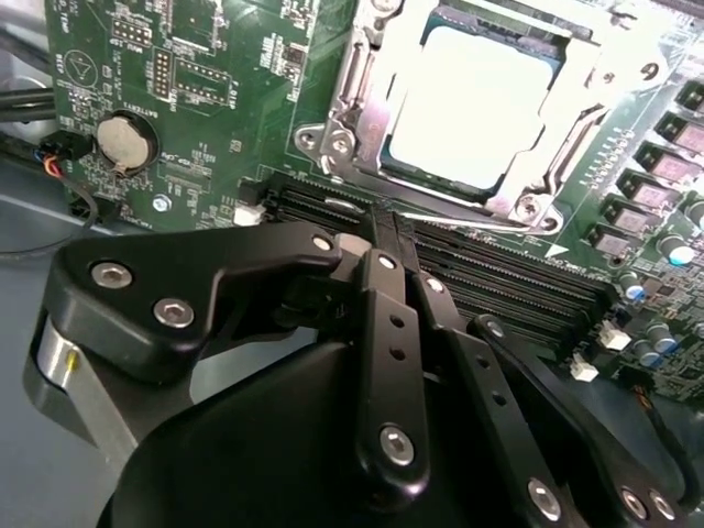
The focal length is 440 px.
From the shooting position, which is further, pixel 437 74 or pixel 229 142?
pixel 229 142

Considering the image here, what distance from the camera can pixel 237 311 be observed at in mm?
96

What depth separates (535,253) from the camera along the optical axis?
0.17 m

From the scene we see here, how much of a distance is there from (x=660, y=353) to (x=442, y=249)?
0.10m

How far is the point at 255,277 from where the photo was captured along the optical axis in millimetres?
93

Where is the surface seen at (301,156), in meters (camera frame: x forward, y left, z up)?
(0.161, 0.018, 0.039)

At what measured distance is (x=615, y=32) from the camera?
0.406 feet

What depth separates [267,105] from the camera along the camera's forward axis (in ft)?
0.50

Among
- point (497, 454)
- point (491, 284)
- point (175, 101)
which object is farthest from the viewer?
point (491, 284)

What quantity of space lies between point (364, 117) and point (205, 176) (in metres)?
0.07

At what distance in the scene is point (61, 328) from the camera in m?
0.07

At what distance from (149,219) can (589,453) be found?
177 mm

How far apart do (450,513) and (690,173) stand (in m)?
0.14

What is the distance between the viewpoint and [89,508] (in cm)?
10.7

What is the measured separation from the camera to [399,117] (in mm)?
141

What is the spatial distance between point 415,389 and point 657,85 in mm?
125

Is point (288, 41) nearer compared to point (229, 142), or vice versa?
point (288, 41)

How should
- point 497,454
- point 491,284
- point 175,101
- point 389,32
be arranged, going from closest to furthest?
point 497,454 → point 389,32 → point 175,101 → point 491,284

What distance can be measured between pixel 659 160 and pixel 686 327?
3.26 inches

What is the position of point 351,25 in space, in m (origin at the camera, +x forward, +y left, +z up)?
(0.131, 0.000, 0.071)

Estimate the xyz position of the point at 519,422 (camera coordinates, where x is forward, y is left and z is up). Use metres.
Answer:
(0.079, -0.031, -0.029)

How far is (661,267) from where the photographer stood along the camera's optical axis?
165 millimetres

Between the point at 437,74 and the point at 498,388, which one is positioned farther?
the point at 437,74
